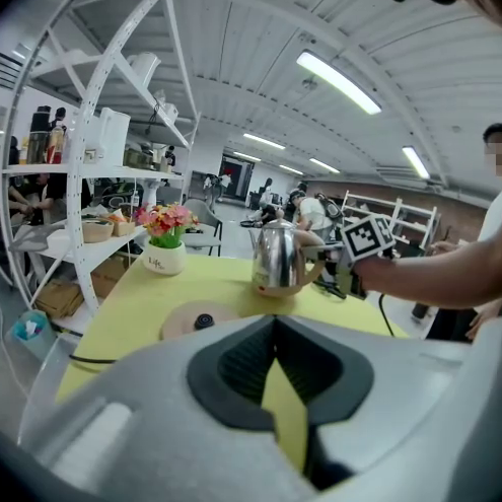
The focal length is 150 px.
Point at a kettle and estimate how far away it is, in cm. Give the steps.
Location: (280, 274)
Edges: (288, 222), (288, 295)
Size in the image = 295 − 222 = 73 px
Actual size ≈ 18.9 cm
Distance from the camera = focal length × actual size ÷ size in the image = 150 × 18.9 ÷ 73 = 38.8 cm
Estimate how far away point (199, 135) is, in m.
4.391
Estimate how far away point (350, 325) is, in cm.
37.6
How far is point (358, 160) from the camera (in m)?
3.954
